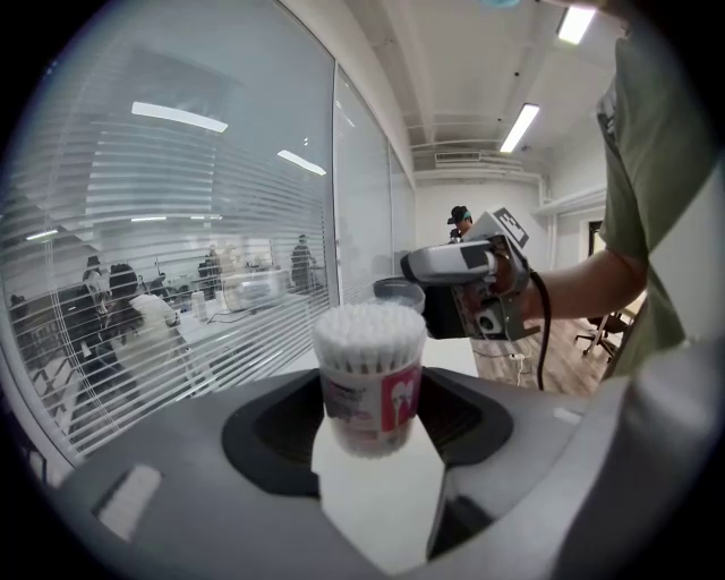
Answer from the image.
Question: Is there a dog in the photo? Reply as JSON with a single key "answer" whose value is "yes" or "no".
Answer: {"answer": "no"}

Question: does the cotton swab container at (369,384) sit further than 1.6 in away from the lens
Return a boolean.
Answer: True

Question: distance from camera to the spot at pixel (369,252)?
Answer: 46.1 in.

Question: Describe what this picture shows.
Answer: A gripper holds a clear tub of cotton swabs over a white surface, while a person in a green shirt works another handheld device beside a glass wall with blinds.

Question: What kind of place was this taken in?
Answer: It was taken indoors, in an office or lab-like room with a glass wall.

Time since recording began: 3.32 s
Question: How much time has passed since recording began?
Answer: 3.32 seconds have passed since recording began.

